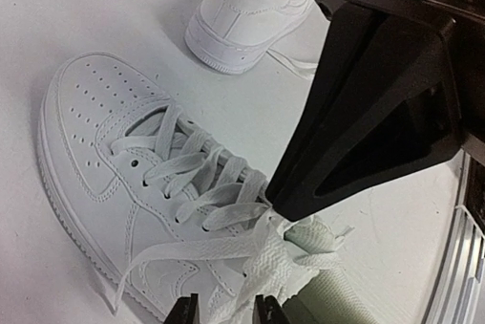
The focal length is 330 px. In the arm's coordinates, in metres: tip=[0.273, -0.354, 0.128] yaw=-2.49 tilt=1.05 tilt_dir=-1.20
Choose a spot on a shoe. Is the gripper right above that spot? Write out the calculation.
Shoe: at (259, 0)
Where the gripper would land: (157, 309)
Offset right in the image ≈ 0.035 m
Offset up in the image ≈ 0.211 m
Image right, in the arm's axes = (cos(yaw), sin(yaw)) = (cos(-2.49), sin(-2.49)) = (-0.795, -0.606)
Image up, in the arm's axes = (-sin(yaw), cos(yaw)) = (0.606, -0.795)
Move = offset right × image right + offset up × image up = 0.035 × (-0.795, -0.606) + 0.211 × (0.606, -0.795) = (0.100, -0.189) m
New position = tip + move = (0.273, -0.354) + (0.100, -0.189) = (0.373, -0.543) m
Length of the move = √(0.100² + (-0.189)²) = 0.214 m
Lined up (within 0.02 m)? 0.214 ≥ 0.02, so no
